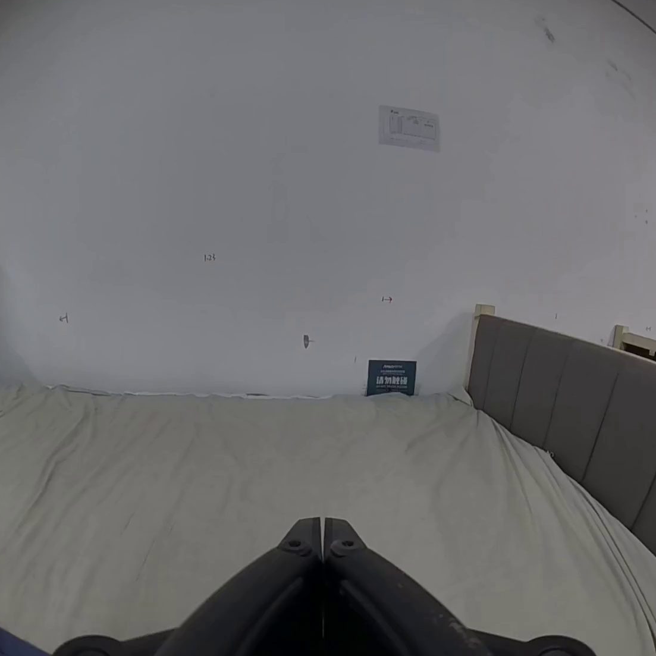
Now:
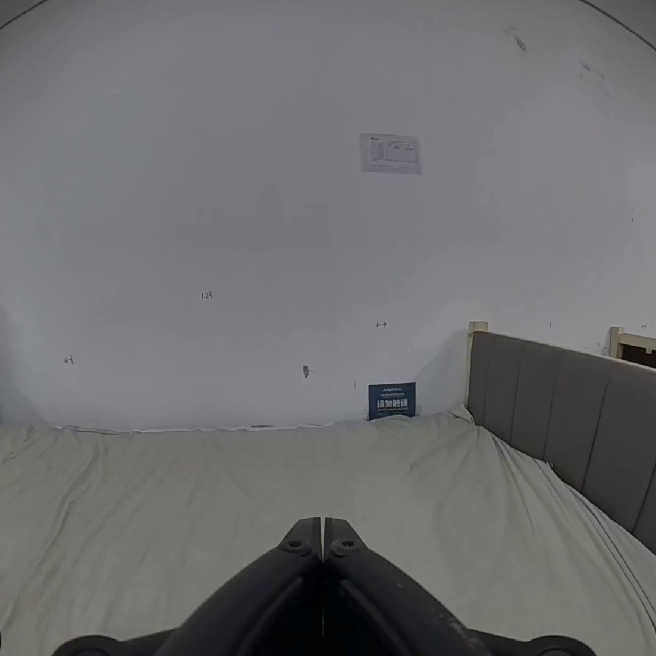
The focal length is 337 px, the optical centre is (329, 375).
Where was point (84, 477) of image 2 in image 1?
[72, 438]
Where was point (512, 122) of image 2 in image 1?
[534, 110]
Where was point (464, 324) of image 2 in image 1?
[470, 306]
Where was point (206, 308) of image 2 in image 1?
[207, 271]
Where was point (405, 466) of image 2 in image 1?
[403, 444]
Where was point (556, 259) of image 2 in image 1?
[567, 251]
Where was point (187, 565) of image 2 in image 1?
[173, 533]
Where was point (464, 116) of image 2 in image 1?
[486, 99]
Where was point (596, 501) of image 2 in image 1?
[596, 495]
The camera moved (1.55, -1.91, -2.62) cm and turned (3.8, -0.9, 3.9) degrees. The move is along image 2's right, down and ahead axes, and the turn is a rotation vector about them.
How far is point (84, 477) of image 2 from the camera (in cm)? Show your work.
In image 1: (72, 438)
Lens distortion: too large to triangulate
Estimated depth ≈ 70.9 cm
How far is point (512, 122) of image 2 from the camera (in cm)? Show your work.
In image 1: (534, 110)
Lens distortion: too large to triangulate
Estimated depth ≈ 103.2 cm
